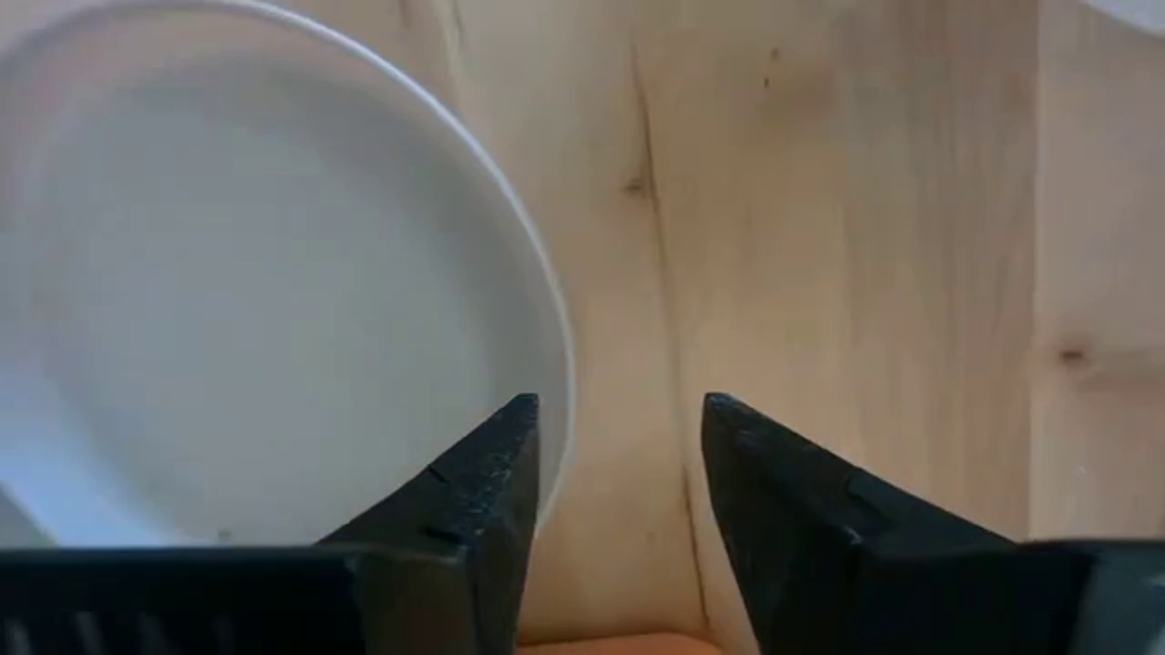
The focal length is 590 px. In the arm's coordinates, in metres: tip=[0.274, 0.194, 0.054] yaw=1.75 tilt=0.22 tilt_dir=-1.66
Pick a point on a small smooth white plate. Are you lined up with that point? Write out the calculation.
Small smooth white plate: pixel (239, 273)
Going straight down, the gripper lands at: (663, 338)
Gap right in the picture ≈ -0.122 m
Gap up in the picture ≈ 0.015 m
Picture right, in the arm's axes = (cos(yaw), sin(yaw)) = (cos(1.75), sin(1.75)) = (-0.178, 0.984)
Picture up, in the arm's axes = (-sin(yaw), cos(yaw)) = (-0.984, -0.178)
Move = gap right × picture right + gap up × picture up = -0.122 × (-0.178, 0.984) + 0.015 × (-0.984, -0.178) = (0.007, -0.123) m
Target = tip + move = (0.274, 0.194) + (0.007, -0.123) = (0.281, 0.071) m
Length of the move = √(0.007² + (-0.123)²) = 0.123 m
Lined up (within 0.02 m)? 0.123 ≥ 0.02, so no
